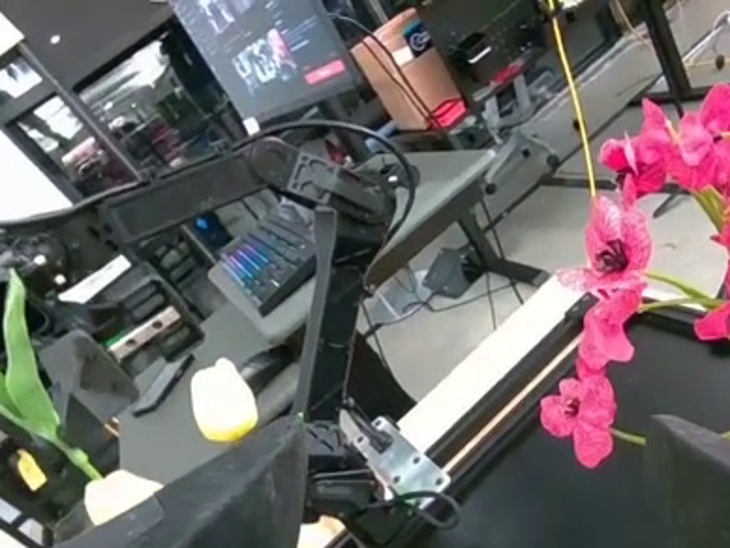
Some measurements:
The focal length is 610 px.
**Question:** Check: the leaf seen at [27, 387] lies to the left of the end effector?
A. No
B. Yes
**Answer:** B.

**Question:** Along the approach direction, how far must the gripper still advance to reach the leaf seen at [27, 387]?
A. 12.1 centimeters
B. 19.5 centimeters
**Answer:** B.

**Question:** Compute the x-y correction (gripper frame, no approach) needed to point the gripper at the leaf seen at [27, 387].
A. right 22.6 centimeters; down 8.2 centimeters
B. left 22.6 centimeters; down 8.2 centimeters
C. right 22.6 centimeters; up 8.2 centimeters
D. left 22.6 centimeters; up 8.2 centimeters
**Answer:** B.

